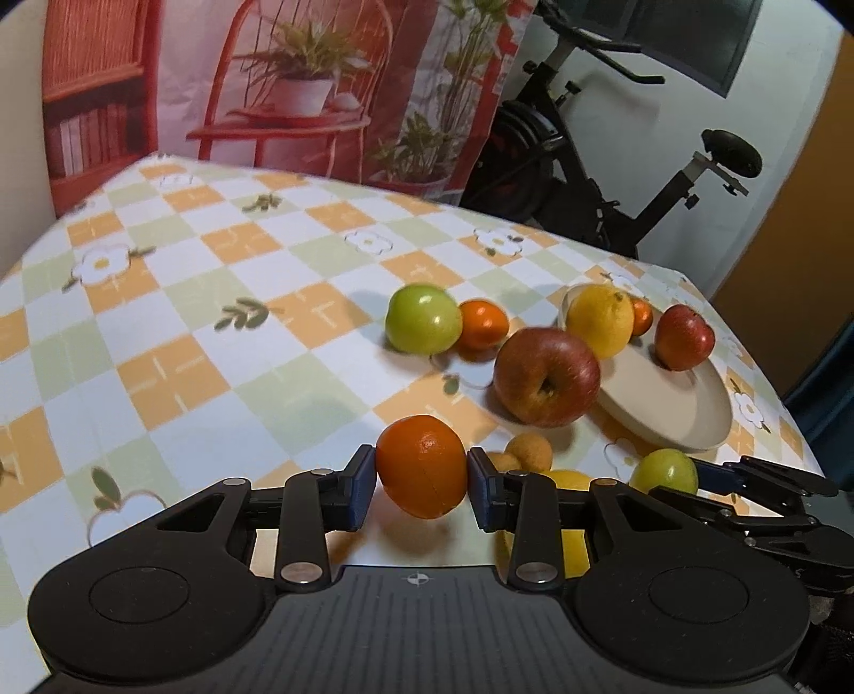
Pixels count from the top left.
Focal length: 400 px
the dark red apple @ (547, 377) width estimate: 63 millimetres
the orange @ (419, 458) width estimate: 34 millimetres
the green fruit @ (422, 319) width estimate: 47 millimetres
